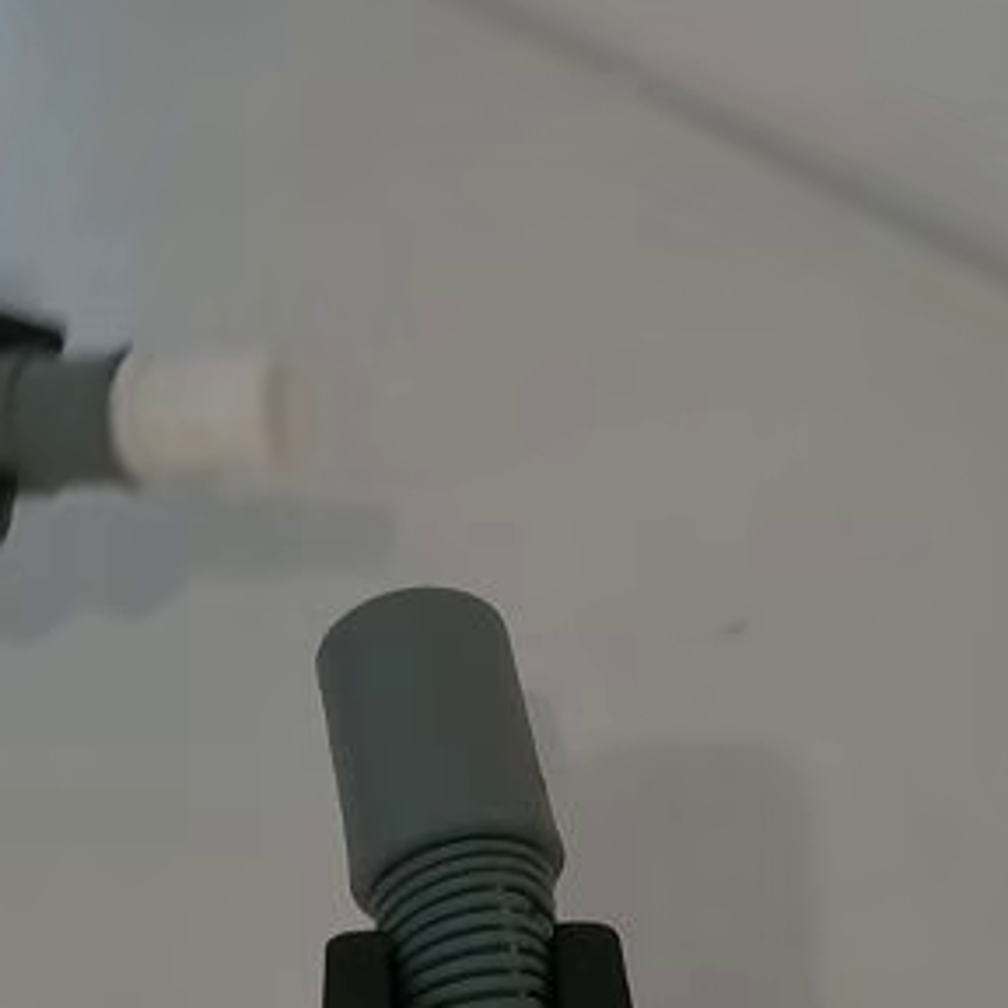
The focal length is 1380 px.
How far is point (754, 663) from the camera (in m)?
0.34
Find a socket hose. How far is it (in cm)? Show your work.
Pixel: (432, 708)
Edge pixels: (378, 931), (552, 913)
Apparent size = sqrt((552 - 378)^2 + (931 - 913)^2) = 175 px
Actual size ≈ 2.1 cm
Distance from the camera = focal length * actual size / apparent size = 1380 * 2.1 / 175 = 16.6 cm
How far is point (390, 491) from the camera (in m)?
0.38
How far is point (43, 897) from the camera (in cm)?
31.9
